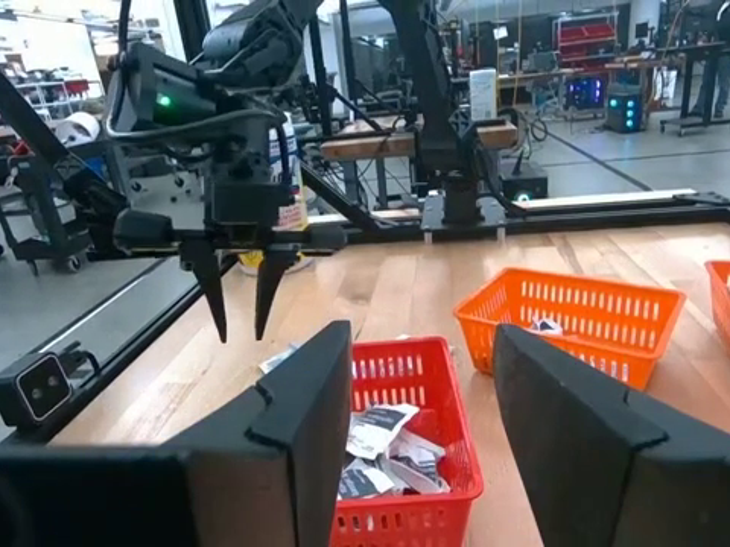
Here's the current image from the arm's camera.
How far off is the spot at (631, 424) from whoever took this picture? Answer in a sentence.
From the lens, the spot at (631, 424) is about 6.1 cm away.

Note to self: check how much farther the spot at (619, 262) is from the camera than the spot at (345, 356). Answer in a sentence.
Relative to the camera, the spot at (619, 262) is deeper than the spot at (345, 356) by 54.1 cm.

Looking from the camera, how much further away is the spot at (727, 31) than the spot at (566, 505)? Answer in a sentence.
Behind the spot at (566, 505), at a greater camera distance, sits the spot at (727, 31), by 382.1 cm.

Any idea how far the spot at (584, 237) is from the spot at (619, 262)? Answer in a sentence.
The direct distance between the spot at (584, 237) and the spot at (619, 262) works out to 10.9 cm.

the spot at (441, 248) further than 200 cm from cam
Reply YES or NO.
NO

